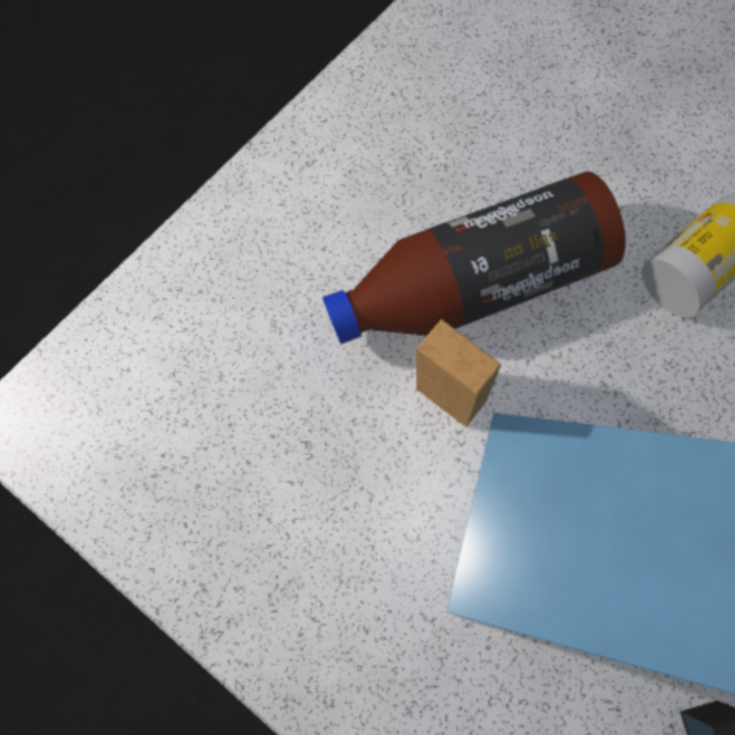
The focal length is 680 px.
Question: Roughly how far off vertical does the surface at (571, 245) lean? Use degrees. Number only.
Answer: 52

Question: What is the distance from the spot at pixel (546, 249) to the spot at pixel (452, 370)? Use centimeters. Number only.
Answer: 9.9

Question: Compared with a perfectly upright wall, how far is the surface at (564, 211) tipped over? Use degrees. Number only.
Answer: 90

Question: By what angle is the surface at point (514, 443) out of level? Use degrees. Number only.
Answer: 27

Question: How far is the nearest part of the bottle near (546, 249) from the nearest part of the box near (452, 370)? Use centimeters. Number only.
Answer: 0.9

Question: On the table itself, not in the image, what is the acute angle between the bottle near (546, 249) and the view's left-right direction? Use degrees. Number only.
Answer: 21

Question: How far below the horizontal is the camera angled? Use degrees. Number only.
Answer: 72

